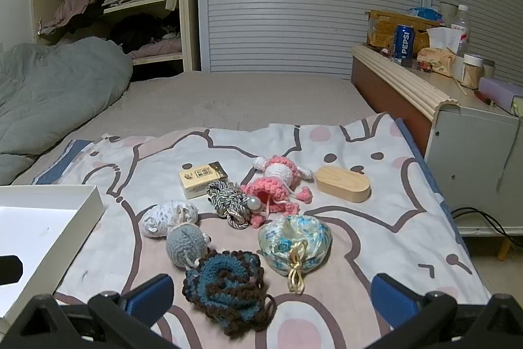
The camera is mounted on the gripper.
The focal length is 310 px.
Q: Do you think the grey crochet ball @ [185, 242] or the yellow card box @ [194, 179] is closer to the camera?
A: It looks like the grey crochet ball is nearer.
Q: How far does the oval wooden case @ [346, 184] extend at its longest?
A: Around 9.1 centimeters long.
